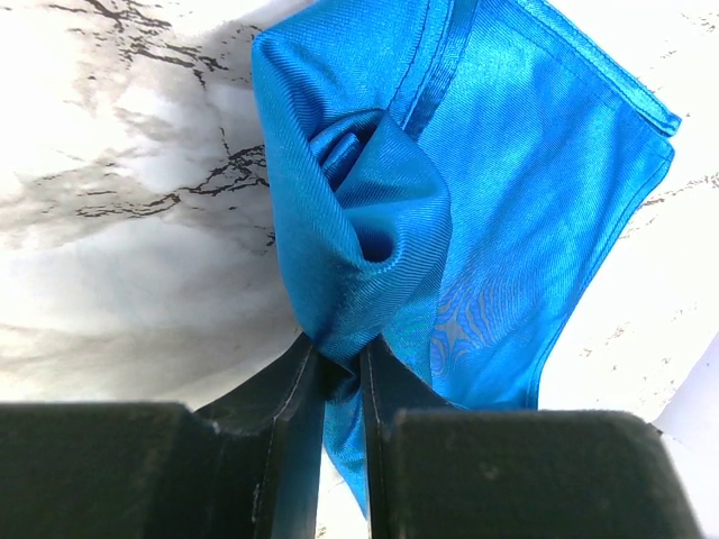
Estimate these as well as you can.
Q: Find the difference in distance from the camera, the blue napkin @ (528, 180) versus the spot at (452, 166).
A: Approximately 0.028 m.
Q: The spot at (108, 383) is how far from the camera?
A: Approximately 0.119 m.
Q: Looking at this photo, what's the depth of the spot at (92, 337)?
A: Approximately 0.111 m.
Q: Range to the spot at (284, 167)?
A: Approximately 0.100 m.
